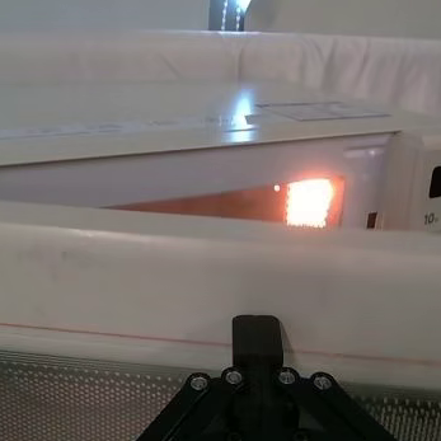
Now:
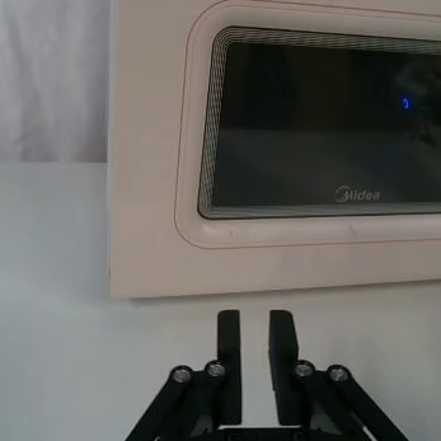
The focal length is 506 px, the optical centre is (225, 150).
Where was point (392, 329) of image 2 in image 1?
out of view
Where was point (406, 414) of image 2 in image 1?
out of view
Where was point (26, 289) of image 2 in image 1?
out of view
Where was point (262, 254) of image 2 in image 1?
out of view
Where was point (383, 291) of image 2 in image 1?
out of view
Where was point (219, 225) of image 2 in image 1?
out of view
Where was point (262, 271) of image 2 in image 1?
out of view
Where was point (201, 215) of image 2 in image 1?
out of view
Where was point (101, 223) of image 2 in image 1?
out of view
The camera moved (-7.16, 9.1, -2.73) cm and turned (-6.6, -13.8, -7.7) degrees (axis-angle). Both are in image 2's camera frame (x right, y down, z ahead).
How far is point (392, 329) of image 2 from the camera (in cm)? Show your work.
In image 1: out of view, so can't triangulate
Depth ≈ 35.2 cm
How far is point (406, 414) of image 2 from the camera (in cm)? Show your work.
In image 1: out of view, so can't triangulate
Depth ≈ 28.9 cm
